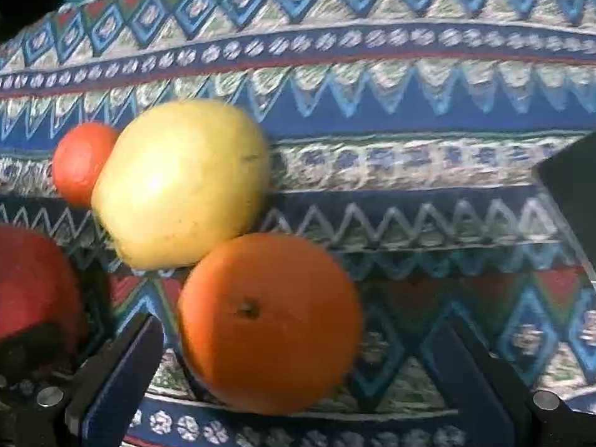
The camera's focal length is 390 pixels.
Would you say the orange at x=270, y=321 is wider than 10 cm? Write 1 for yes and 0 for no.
0
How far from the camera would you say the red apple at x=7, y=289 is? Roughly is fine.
12 cm
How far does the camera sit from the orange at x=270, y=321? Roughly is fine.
11 cm
